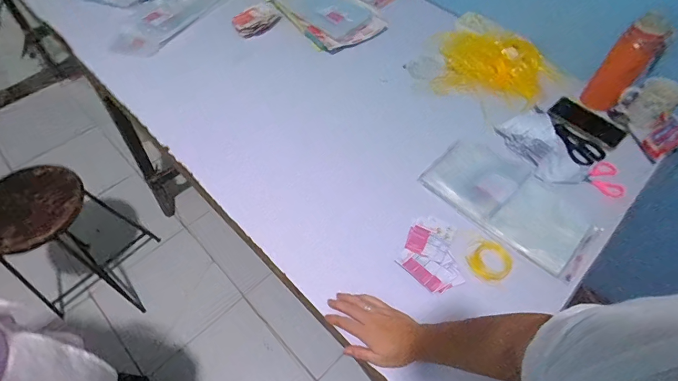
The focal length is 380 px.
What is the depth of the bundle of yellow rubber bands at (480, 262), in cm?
71.8
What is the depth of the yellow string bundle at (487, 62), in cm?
104.5
